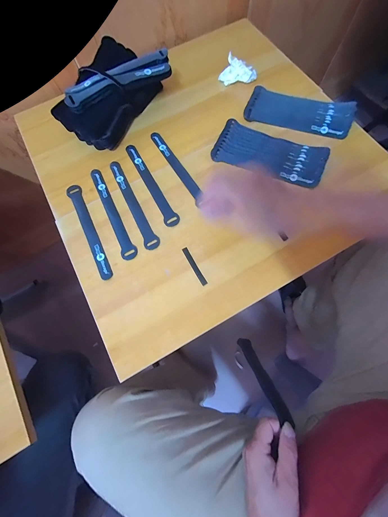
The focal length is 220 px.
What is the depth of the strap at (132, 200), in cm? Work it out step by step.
Edge pixels: (116, 162), (154, 248)
Physical size: about 17.2 cm
Size in the image = sqrt((154 - 116)^2 + (248 - 162)^2) = 94 px
Depth = focal length * physical size / size in the image = 220 * 17.2 / 94 = 40.3 cm
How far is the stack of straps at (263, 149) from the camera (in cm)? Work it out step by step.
Edge pixels: (217, 138), (324, 170)
Physical size: about 20.7 cm
Size in the image = sqrt((324 - 217)^2 + (170 - 138)^2) = 112 px
Depth = focal length * physical size / size in the image = 220 * 20.7 / 112 = 40.7 cm
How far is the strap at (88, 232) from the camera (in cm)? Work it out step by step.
Edge pixels: (71, 185), (107, 279)
Physical size: about 17.8 cm
Size in the image = sqrt((107 - 71)^2 + (279 - 185)^2) = 101 px
Depth = focal length * physical size / size in the image = 220 * 17.8 / 101 = 38.8 cm
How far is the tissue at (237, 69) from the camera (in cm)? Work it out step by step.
Edge pixels: (227, 57), (256, 77)
Physical size: about 7.5 cm
Size in the image = sqrt((256 - 227)^2 + (77 - 57)^2) = 35 px
Depth = focal length * physical size / size in the image = 220 * 7.5 / 35 = 47.1 cm
